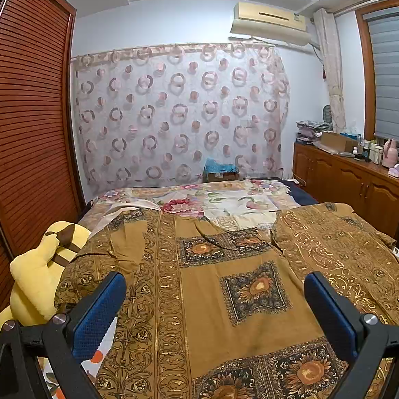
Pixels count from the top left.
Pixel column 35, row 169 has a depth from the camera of 75 centimetres.
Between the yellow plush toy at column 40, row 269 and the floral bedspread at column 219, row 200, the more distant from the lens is the floral bedspread.
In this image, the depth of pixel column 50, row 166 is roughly 89 centimetres.
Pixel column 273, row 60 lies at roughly 181 centimetres from the camera.
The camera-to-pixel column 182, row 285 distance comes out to 29 centimetres.
